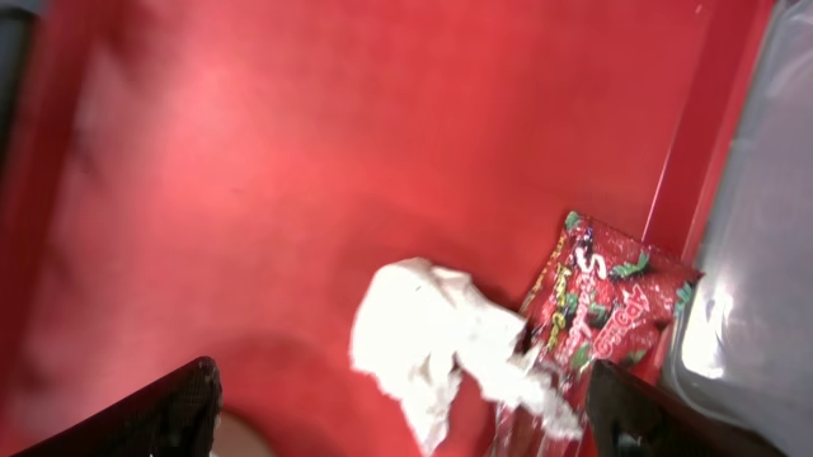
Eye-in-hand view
### how far is the small red printed snack wrapper seen at (614, 287) away from the gripper tips
A: 12.1 cm B: 90.6 cm C: 23.7 cm D: 46.3 cm
A

